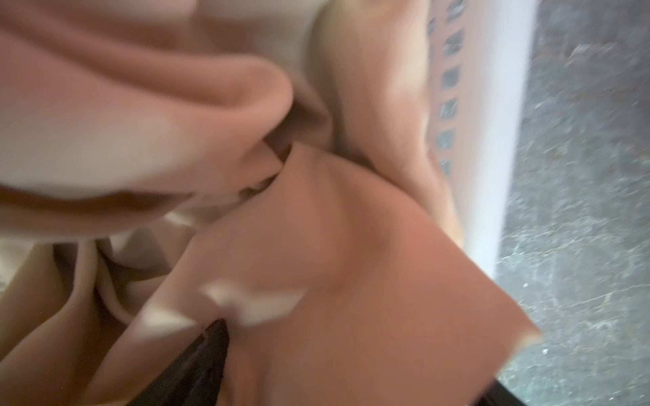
foreground pick, pixel x=452, y=374 vs pixel x=551, y=38: pixel x=452, y=374
pixel x=452, y=374 distance from pixel x=590, y=138 (inches): 9.4
distance camera to pixel x=421, y=390 (inches): 2.6
lens-to-pixel x=542, y=40 distance (inches): 6.7
